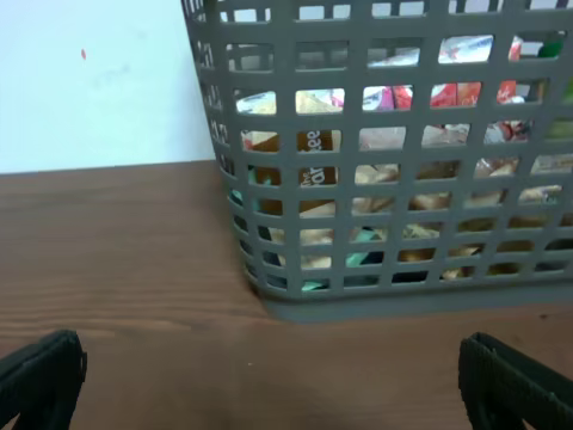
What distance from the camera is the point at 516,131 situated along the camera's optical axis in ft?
0.76

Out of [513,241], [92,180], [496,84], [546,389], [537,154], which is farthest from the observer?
[92,180]

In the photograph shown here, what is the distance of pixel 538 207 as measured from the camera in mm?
271

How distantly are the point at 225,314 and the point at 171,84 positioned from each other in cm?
36.7

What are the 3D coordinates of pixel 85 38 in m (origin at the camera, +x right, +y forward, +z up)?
(-0.269, 0.504, 0.236)

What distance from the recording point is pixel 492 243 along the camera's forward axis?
0.29 meters

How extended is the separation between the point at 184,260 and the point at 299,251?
17.2 centimetres

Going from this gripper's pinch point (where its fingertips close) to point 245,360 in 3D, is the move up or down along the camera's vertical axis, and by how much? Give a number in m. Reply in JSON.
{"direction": "down", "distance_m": 0.076}

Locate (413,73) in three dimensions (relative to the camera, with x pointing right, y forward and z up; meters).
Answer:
(0.064, 0.199, 0.072)

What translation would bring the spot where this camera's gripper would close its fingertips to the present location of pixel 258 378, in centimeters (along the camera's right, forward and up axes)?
(-1.5, 18.5, -8.4)

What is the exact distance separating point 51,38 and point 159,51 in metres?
0.14

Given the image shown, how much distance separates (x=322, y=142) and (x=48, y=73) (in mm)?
488

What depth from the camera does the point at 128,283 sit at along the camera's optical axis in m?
0.37

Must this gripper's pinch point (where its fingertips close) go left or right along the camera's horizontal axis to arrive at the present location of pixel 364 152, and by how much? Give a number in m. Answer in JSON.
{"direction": "right", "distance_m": 0.050}

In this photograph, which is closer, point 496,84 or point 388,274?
point 496,84

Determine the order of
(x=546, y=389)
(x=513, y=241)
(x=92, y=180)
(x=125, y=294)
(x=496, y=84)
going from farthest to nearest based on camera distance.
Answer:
(x=92, y=180), (x=125, y=294), (x=513, y=241), (x=496, y=84), (x=546, y=389)

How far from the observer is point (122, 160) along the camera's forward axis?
0.61 metres

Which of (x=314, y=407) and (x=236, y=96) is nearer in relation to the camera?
(x=236, y=96)

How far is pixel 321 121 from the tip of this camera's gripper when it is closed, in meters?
0.14

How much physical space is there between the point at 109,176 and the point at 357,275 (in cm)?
44.0

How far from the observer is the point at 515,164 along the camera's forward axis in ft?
0.82

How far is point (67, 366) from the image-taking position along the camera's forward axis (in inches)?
3.41

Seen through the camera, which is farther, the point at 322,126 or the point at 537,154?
the point at 537,154

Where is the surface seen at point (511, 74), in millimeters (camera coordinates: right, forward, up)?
(117, 205, 73)

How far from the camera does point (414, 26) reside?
18.4 centimetres

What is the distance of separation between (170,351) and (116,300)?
86 millimetres

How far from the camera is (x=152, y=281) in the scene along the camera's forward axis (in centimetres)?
37.1
